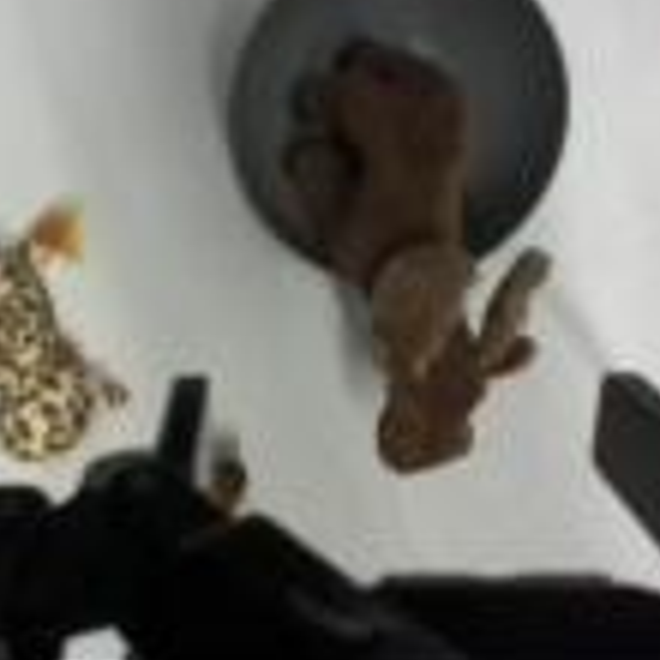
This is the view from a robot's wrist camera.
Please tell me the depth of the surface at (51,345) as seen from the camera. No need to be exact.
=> 42 centimetres
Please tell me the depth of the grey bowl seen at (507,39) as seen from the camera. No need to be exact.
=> 40 centimetres
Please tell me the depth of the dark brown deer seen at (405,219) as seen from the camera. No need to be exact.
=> 36 centimetres
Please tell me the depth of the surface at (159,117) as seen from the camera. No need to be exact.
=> 42 centimetres
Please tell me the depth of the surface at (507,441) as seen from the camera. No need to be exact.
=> 49 centimetres
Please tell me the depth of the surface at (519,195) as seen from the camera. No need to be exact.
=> 40 centimetres
